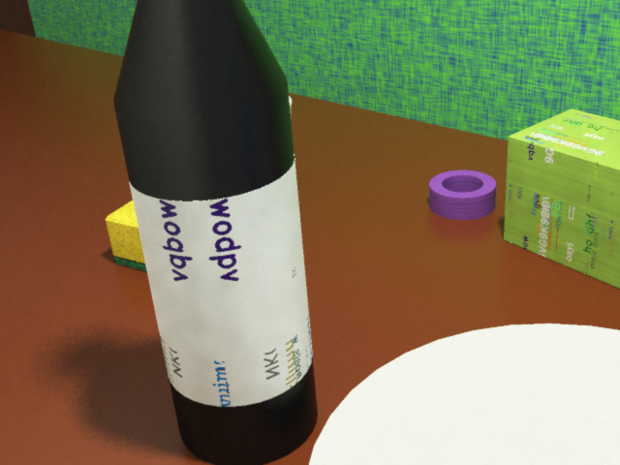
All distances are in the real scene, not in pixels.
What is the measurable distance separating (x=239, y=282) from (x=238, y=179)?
0.05 metres

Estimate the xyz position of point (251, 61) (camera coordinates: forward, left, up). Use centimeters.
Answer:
(32.0, 2.4, 6.9)

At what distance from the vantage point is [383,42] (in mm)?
1118

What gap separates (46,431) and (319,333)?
0.17 metres

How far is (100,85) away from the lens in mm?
1006

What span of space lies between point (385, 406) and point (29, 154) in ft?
1.80

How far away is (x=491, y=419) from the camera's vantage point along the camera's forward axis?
16.13 inches

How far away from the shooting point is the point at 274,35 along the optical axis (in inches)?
49.60

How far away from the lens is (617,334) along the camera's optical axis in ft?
1.43

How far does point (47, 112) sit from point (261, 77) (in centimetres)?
67.3

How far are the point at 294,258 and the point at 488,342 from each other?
13.8 centimetres

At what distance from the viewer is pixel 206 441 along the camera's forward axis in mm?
396

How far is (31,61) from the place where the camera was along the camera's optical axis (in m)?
1.14

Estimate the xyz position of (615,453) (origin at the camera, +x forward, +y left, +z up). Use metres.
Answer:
(0.385, -0.147, -0.106)

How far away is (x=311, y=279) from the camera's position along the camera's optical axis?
1.815ft

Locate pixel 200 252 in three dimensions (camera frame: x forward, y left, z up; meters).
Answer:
(0.340, 0.047, -0.009)

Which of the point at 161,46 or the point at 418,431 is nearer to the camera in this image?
the point at 161,46

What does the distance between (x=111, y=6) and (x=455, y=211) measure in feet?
3.71

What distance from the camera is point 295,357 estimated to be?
386 mm
